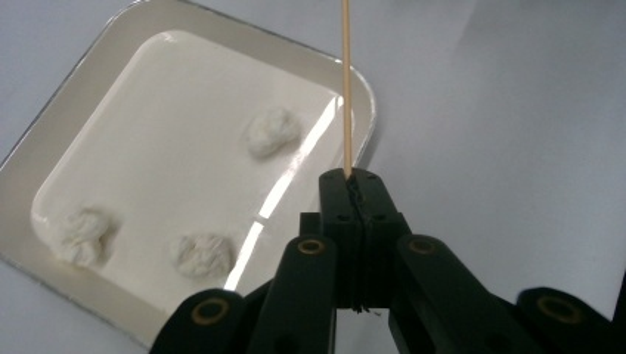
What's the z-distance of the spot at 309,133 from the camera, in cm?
Approx. 16.4cm

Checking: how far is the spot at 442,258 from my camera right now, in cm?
Approx. 6.0cm

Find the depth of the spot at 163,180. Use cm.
Approx. 16.1cm

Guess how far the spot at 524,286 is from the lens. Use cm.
Approx. 14.1cm

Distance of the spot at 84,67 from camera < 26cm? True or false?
True

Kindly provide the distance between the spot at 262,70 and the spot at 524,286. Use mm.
Approx. 166mm

